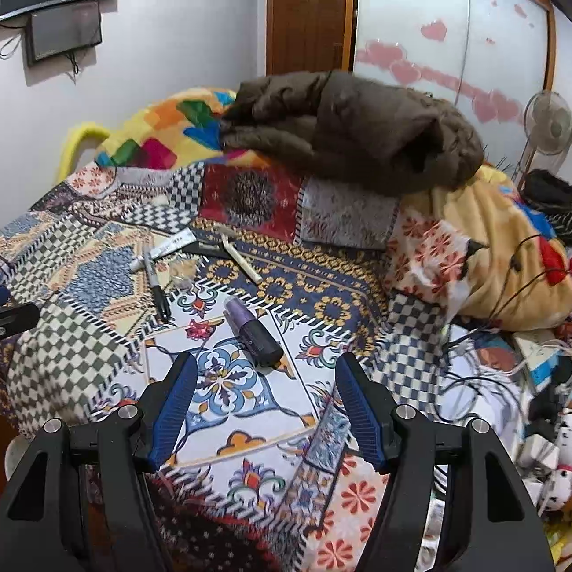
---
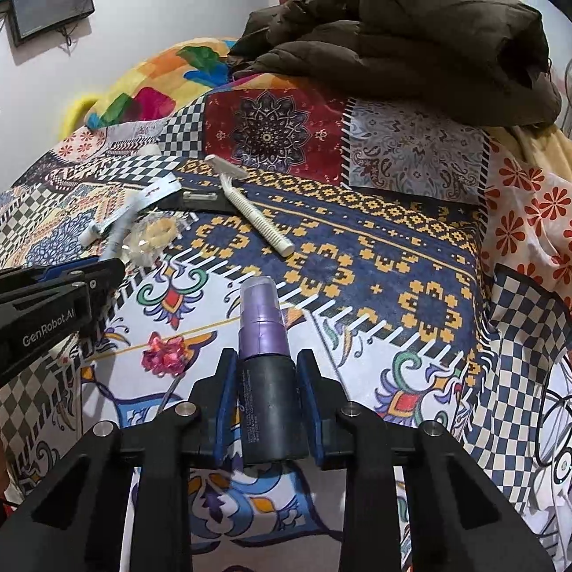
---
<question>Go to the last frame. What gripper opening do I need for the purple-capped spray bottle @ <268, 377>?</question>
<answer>2.2 centimeters.</answer>
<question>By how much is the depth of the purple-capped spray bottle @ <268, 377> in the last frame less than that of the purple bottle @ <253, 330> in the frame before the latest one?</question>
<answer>15.3 centimeters.</answer>
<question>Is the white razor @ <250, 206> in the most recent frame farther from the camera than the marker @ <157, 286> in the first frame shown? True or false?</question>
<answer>False.</answer>
